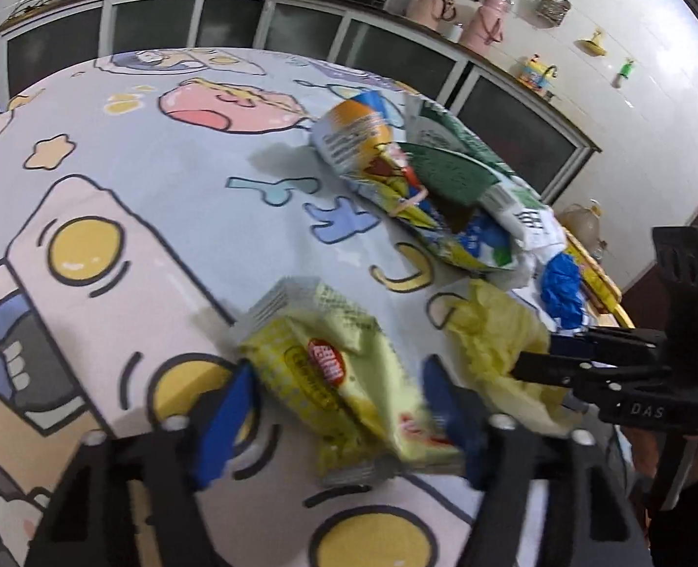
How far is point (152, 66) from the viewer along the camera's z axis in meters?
0.27

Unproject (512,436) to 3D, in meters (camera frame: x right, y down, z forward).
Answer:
(0.046, 0.042, 0.067)

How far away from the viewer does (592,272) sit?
275 millimetres

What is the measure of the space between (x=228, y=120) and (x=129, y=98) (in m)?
0.13

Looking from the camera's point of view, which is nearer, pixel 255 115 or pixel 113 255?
pixel 113 255

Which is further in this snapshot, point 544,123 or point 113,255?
point 544,123

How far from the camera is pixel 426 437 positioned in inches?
3.41

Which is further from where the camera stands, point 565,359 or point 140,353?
point 565,359

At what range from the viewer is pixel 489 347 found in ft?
0.47

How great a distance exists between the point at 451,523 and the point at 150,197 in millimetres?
229

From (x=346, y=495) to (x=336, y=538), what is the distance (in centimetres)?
1.9

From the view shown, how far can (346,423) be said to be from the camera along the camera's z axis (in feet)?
0.31

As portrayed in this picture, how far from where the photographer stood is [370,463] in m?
0.09

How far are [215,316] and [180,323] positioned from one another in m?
0.02

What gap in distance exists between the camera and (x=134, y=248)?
0.12 meters

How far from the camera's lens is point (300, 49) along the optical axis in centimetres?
120.2

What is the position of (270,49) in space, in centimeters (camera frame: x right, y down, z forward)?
(-42.1, -130.4, 125.0)
